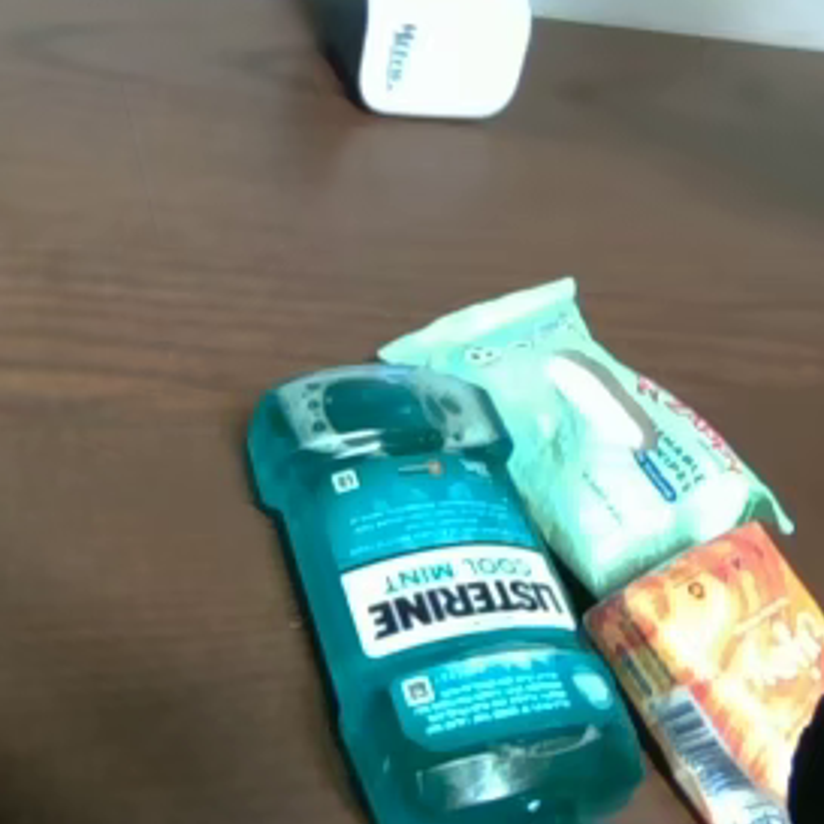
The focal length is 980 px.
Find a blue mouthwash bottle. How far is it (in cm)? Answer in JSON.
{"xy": [478, 707], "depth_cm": 21.3}
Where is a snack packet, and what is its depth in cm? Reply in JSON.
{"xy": [725, 653], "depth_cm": 23.7}
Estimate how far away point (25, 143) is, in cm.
40.4
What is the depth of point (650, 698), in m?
0.24
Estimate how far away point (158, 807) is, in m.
0.22
